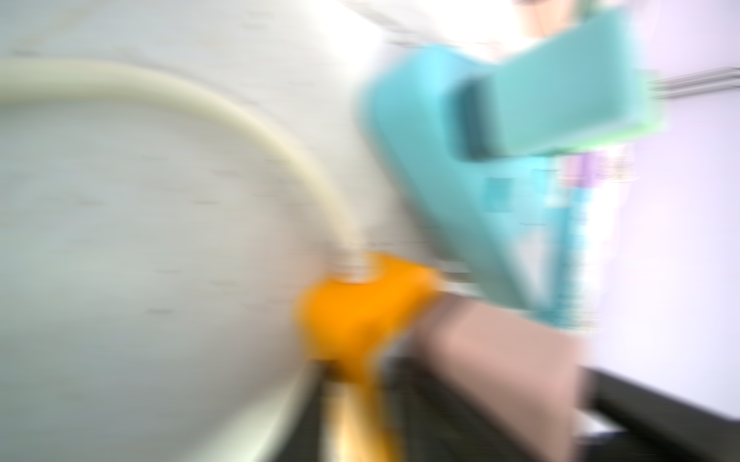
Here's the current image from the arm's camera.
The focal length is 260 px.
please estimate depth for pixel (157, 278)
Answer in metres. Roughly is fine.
0.07

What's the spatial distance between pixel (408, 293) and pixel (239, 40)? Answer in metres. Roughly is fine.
0.09

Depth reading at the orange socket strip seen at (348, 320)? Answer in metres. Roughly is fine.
0.08

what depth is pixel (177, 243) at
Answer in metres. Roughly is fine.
0.07

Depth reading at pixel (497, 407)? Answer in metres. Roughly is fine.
0.07

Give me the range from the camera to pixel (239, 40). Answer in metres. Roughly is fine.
0.08

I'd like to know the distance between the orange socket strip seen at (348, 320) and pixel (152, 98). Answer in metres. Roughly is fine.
0.08

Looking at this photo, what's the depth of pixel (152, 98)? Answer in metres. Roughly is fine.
0.07

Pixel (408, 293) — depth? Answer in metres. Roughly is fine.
0.09

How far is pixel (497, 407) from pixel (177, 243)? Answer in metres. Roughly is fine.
0.10

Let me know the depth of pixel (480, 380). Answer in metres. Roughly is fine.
0.07

